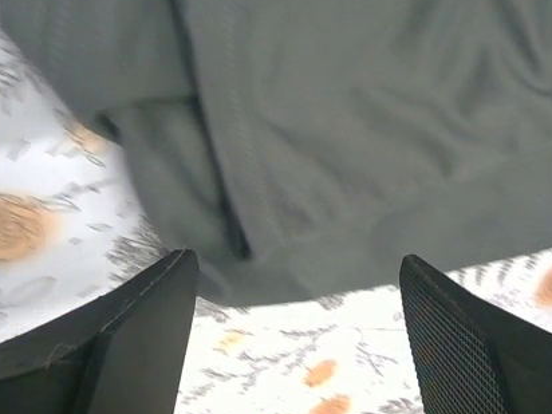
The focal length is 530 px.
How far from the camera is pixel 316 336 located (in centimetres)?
28.9

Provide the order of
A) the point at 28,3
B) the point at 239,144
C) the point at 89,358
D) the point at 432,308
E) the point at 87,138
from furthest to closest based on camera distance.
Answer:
the point at 239,144
the point at 87,138
the point at 28,3
the point at 432,308
the point at 89,358

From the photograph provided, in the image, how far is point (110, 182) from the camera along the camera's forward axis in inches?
8.10

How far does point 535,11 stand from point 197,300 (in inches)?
8.01

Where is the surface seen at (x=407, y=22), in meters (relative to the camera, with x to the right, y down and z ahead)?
(0.054, -0.076, 0.212)

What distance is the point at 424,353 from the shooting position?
11.5cm

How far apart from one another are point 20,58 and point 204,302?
0.131 m

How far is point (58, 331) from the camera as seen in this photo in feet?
0.293

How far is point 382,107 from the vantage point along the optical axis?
0.228m

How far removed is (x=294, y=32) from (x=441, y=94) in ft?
0.258

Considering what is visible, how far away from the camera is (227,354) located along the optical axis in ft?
0.896

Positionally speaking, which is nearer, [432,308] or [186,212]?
[432,308]

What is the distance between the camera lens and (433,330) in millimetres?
108

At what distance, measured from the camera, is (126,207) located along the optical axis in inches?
8.39

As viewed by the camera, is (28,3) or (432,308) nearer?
(432,308)

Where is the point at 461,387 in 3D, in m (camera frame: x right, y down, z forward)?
(0.032, 0.031, 0.089)

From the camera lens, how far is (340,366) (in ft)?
1.016

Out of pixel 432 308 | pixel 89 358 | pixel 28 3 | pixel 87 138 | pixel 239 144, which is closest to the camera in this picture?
pixel 89 358

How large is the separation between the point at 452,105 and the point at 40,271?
19.3 centimetres

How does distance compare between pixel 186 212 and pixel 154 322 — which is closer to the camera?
pixel 154 322

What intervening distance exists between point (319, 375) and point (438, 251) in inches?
3.95

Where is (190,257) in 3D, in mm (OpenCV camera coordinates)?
(-24, 14, 148)
